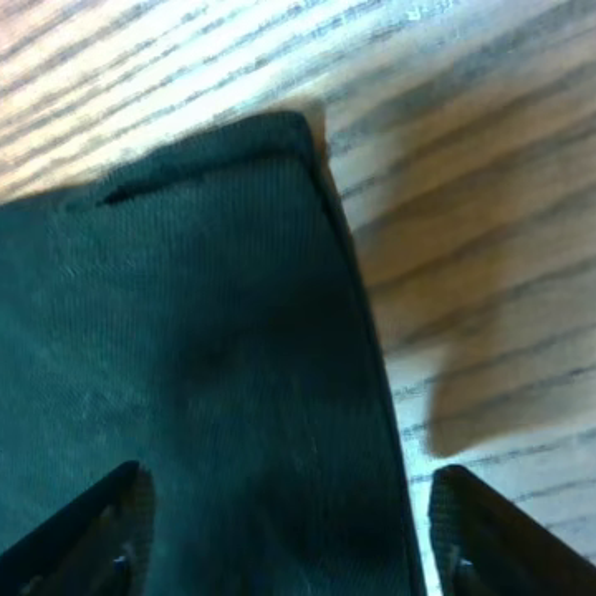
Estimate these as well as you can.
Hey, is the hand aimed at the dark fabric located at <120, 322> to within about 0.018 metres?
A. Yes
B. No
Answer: B. No
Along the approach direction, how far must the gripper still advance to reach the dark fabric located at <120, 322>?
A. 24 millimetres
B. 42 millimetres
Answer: A. 24 millimetres
